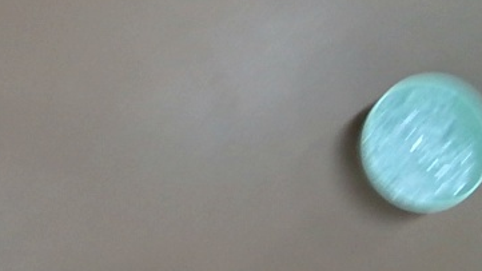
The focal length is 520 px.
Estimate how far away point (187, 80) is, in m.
0.577
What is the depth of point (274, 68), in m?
0.580
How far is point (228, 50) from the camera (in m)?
0.579
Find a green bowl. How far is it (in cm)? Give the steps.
Location: (429, 132)
Opposite edges: (382, 96), (475, 189)
Apparent size = sqrt((475 - 382)**2 + (189 - 96)**2) = 132 px
Actual size ~ 13.4 cm
Distance from the camera = focal length * actual size / apparent size = 520 * 13.4 / 132 = 52.8 cm
